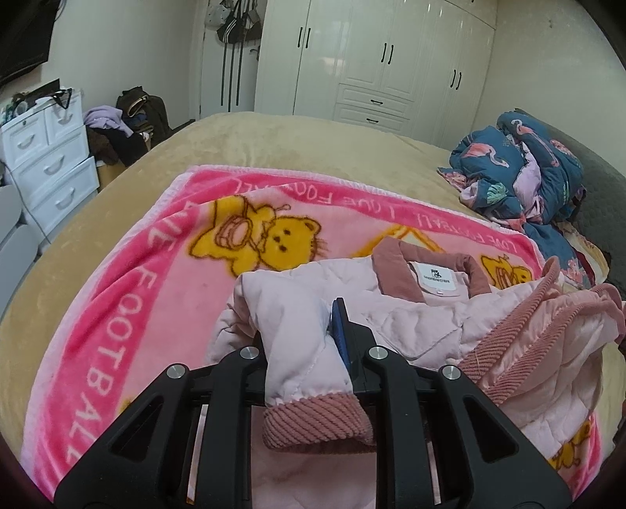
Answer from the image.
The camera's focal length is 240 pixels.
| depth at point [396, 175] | 0.791 metres |
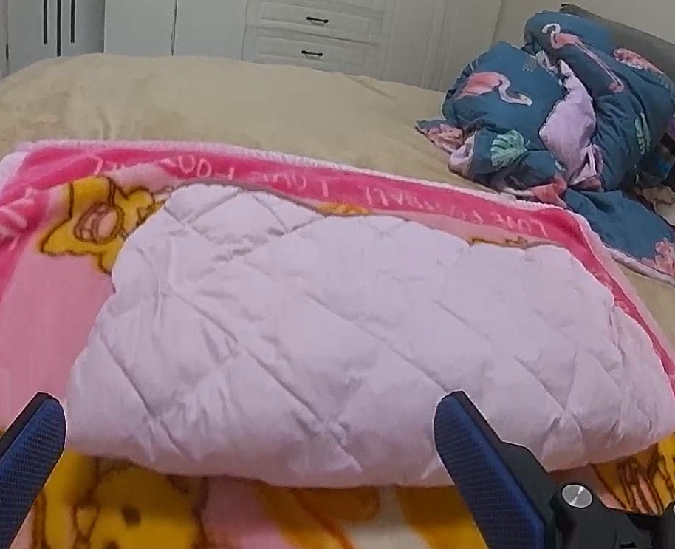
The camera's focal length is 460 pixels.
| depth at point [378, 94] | 1.482 metres |
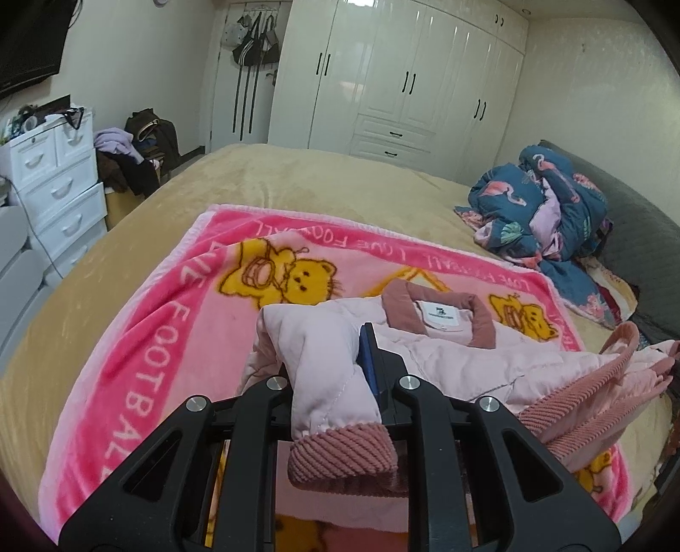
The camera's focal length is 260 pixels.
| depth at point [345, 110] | 2.072 metres |
